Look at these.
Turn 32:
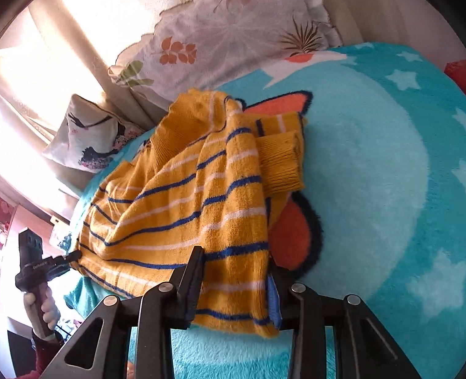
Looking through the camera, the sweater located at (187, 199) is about 17 cm away.
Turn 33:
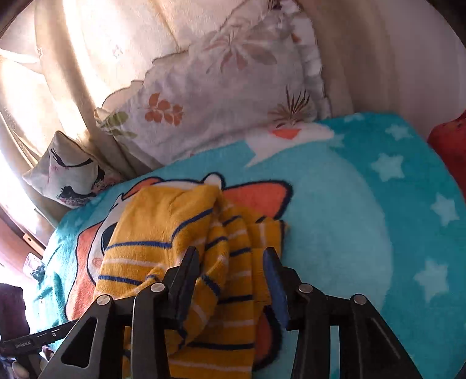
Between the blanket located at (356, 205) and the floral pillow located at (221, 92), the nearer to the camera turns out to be the blanket.
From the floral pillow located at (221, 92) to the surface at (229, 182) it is 15 cm.
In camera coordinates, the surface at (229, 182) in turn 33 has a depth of 29 cm.
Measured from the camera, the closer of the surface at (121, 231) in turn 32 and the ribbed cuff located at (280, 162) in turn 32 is the ribbed cuff located at (280, 162) in turn 32.
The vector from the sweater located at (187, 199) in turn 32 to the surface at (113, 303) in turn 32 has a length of 12 cm.
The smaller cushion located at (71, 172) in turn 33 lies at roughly 38 cm from the camera.
